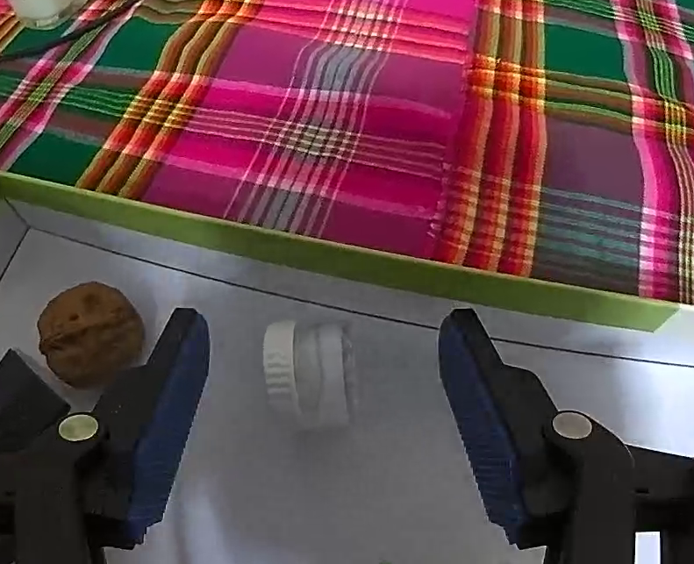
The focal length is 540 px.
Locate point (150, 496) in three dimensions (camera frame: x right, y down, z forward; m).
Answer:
(-0.030, 0.035, 0.077)

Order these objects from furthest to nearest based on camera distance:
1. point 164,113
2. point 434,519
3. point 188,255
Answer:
point 164,113 > point 188,255 > point 434,519

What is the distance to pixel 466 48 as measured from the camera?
19.8cm

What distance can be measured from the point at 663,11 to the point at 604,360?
18.6 centimetres

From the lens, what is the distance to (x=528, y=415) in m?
0.085

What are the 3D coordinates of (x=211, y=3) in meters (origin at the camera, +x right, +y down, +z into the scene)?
(-0.063, -0.127, 0.220)

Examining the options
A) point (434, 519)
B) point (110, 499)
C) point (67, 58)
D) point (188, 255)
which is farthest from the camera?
point (67, 58)

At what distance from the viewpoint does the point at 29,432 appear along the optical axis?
0.379 feet

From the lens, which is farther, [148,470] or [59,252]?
[59,252]

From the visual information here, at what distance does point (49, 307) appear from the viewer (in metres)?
0.131

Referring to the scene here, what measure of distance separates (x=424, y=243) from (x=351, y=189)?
0.030 m

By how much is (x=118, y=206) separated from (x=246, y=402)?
0.202 feet

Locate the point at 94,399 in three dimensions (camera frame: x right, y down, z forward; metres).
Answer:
(-0.071, 0.036, 0.140)

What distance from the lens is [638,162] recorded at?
0.544 ft

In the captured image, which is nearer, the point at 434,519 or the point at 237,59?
the point at 434,519

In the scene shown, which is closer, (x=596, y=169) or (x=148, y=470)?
(x=148, y=470)

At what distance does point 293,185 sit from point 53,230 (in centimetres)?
8.3

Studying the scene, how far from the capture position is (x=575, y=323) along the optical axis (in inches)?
4.84

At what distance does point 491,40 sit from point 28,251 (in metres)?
0.196

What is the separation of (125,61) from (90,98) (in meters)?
0.025

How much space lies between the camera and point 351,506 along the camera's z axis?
12.7 centimetres

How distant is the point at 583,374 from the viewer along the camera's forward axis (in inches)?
5.34

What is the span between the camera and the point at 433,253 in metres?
0.158
